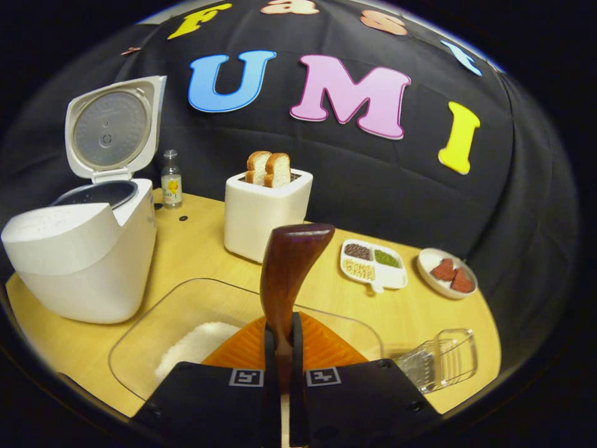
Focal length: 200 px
From where the picture was taken, the wooden spoon at (287,267) is about 0.09 m away.
The camera's distance to pixel (143,214) comes out to 0.25 m.
The z-distance from the camera to pixel (238,127) is 0.57 m.
Of pixel (203,166) and pixel (326,343), the camera is farther from pixel (203,166).
Between the wooden spoon at (287,267) and pixel (326,343), the distance is 0.06 m.
